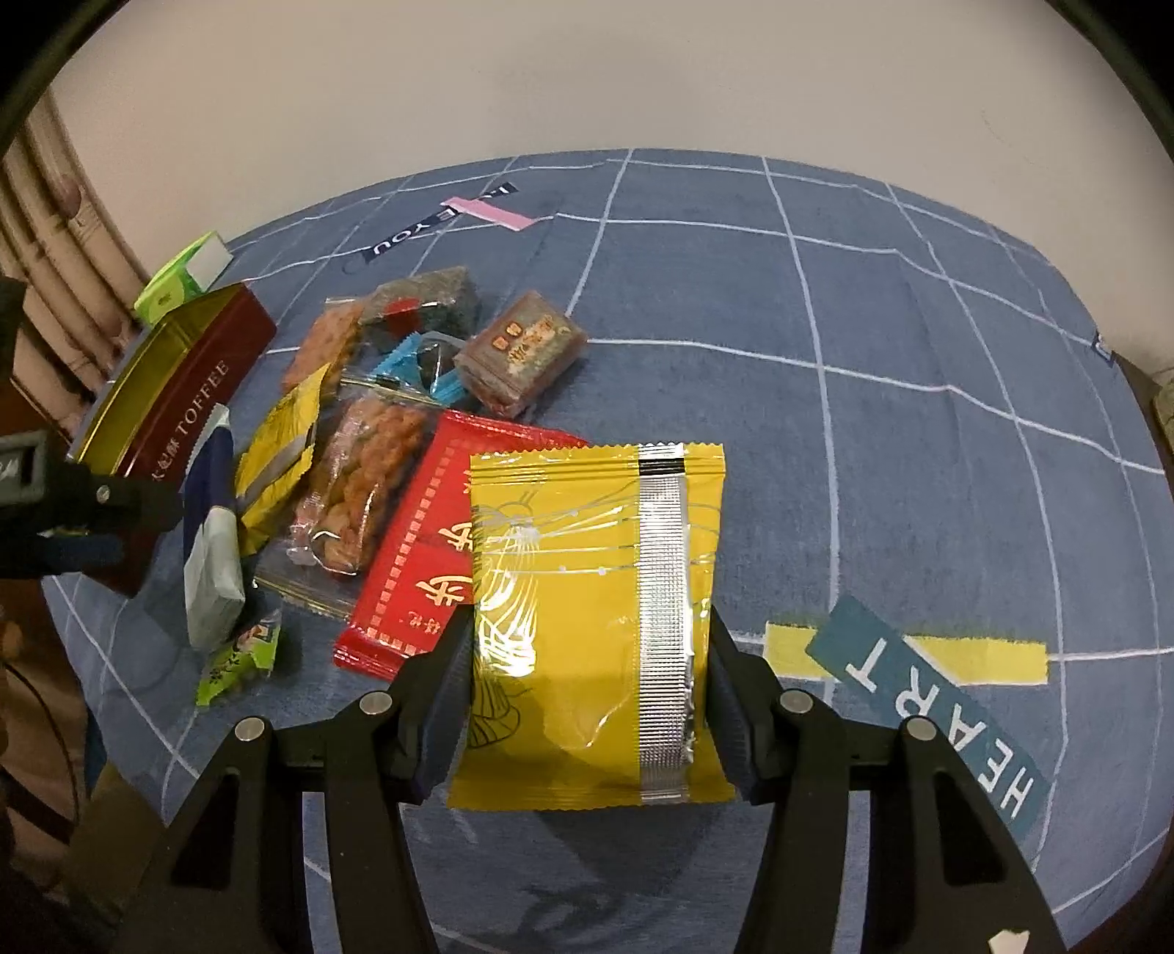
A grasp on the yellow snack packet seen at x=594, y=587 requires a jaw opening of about 0.055 meters.
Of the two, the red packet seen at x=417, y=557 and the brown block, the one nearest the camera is the red packet.
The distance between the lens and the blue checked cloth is 0.161 meters.
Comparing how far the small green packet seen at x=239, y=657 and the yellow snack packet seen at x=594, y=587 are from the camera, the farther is the small green packet.
